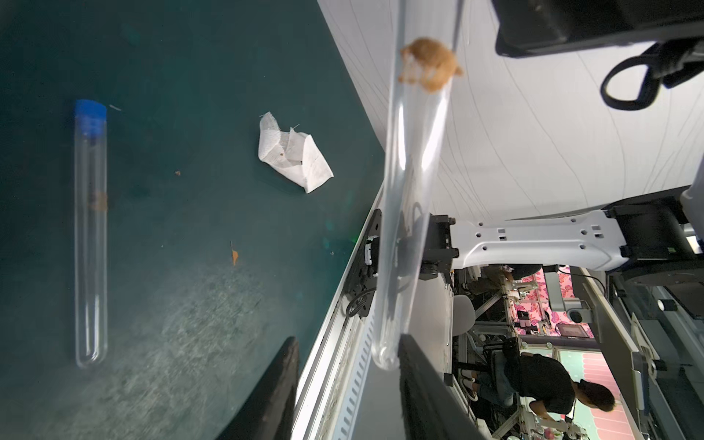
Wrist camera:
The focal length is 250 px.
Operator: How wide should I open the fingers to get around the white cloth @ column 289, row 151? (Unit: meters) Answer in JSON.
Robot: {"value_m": 0.057}
